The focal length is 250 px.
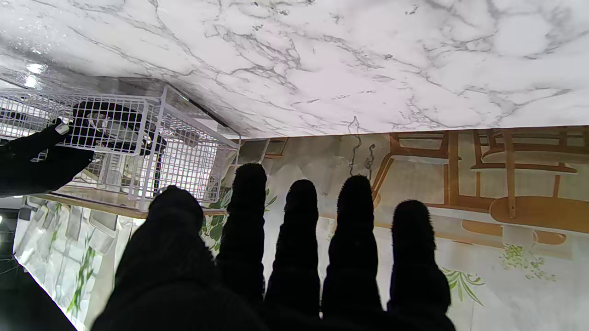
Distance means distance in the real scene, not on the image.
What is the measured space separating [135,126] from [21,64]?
179 millimetres

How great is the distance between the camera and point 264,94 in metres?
0.327

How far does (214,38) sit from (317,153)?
573mm

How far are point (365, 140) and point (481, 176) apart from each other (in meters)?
0.278

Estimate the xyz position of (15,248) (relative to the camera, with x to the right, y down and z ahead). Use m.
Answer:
(-2.683, 0.715, 2.408)

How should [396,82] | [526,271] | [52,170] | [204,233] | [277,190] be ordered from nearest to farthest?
[396,82] < [52,170] < [526,271] < [277,190] < [204,233]

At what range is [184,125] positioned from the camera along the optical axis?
0.421 m

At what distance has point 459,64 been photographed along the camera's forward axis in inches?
8.03

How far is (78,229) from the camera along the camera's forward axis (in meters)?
1.733

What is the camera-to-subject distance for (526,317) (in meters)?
0.404

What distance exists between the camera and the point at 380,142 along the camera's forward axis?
67.0cm

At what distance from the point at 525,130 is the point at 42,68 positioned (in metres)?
0.859

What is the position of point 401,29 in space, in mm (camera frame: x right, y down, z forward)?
(79, -103, 176)

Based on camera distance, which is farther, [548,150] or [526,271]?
[548,150]

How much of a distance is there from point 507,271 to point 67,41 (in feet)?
2.356

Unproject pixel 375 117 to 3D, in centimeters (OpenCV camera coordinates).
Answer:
(11.9, -8.0, 34.8)

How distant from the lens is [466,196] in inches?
20.27

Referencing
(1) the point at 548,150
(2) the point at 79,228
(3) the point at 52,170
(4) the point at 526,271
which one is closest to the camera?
(3) the point at 52,170

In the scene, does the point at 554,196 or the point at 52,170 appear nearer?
the point at 52,170

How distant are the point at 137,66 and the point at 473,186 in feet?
2.039

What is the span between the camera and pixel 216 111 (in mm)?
431

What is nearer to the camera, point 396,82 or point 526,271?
point 396,82

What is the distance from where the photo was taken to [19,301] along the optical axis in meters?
4.296
